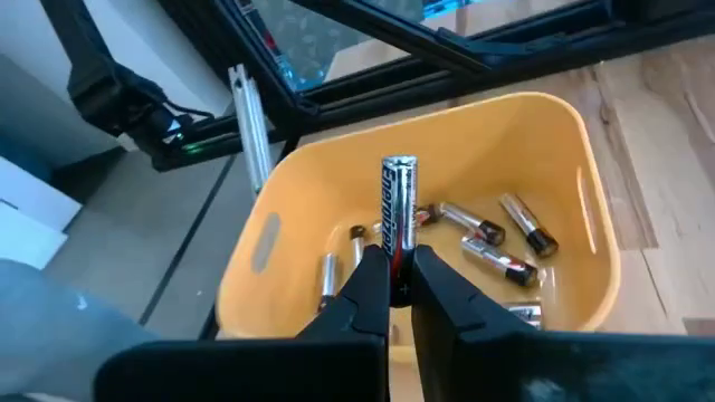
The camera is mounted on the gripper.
Q1. Camera distance of the yellow tray at (581, 145)? Measure in centimetres. Tell me briefly.
A1. Maybe 17.8 cm.

Q2. Camera distance of the spot at pixel (604, 294)? Measure in centimetres. Tell me briefly.
A2. Maybe 14.1 cm.

Q3. Camera distance of the spot at pixel (630, 144)? Measure in centimetres. Tell me briefly.
A3. Maybe 24.7 cm.

Q4. Camera distance of the spot at pixel (77, 127)? Measure in centimetres. Tell me briefly.
A4. Maybe 304.7 cm.

Q5. Camera distance of the spot at pixel (635, 314)? Measure in centimetres. Tell me briefly.
A5. Maybe 18.7 cm.

Q6. Camera distance of the spot at pixel (97, 140)? Measure in centimetres. Tell me briefly.
A6. Maybe 315.3 cm.

Q7. Say the depth of the spot at pixel (304, 246). Measure in centimetres. Answer in a sentence.
A7. I'd say 29.5 cm.

